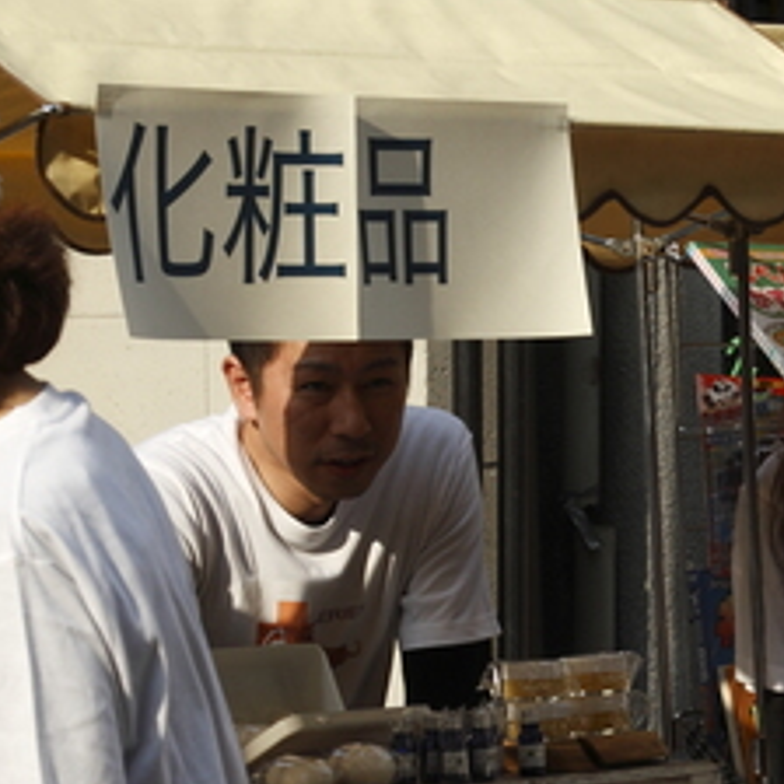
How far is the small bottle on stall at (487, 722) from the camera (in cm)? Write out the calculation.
Edge pixels: (490, 663), (489, 780)
Physical span ≈ 15.9 cm
Apparent span = √((490 - 489)² + (780 - 663)²) = 117 px
Focal length ≈ 3610 px
Depth = focal length × physical span / apparent span = 3610 × 15.9 / 117 = 490.6 cm
